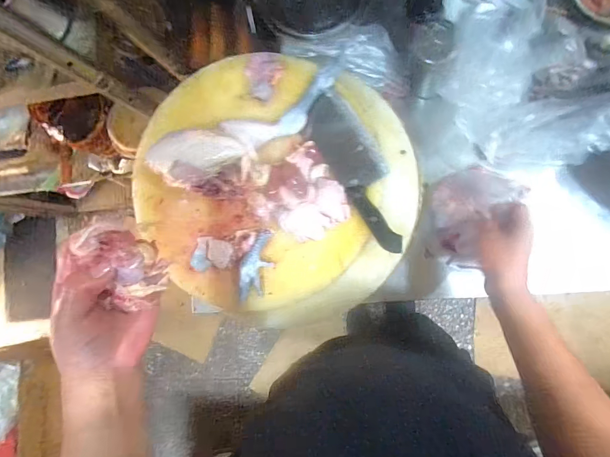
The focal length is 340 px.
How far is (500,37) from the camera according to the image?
55.1cm

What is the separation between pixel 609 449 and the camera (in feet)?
0.999

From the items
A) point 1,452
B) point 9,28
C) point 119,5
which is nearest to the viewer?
point 9,28

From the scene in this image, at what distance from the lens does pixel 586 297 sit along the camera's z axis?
1.139 m

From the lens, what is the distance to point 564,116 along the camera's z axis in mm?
490

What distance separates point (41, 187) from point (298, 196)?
3.424ft

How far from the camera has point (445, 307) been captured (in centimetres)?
133.3

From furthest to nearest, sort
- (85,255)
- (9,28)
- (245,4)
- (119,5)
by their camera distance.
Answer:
(245,4) → (119,5) → (9,28) → (85,255)

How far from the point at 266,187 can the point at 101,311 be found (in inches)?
10.76

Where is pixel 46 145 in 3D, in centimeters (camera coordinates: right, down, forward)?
(-73.4, -23.9, 106.7)

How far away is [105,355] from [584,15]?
2.989 feet

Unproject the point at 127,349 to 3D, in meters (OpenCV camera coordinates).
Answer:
(-0.175, 0.121, 0.363)

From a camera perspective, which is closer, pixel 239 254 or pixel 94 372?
pixel 94 372

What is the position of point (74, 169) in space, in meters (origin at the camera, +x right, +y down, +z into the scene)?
(-0.688, -0.177, 1.116)

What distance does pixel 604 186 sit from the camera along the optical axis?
528 mm

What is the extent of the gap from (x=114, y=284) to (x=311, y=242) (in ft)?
0.901

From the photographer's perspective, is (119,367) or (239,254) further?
(239,254)

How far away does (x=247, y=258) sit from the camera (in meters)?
0.535

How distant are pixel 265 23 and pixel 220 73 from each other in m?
0.154

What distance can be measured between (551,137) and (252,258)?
1.686 feet

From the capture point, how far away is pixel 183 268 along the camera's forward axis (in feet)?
1.937

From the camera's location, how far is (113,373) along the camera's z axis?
353mm

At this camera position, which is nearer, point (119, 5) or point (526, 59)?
point (526, 59)
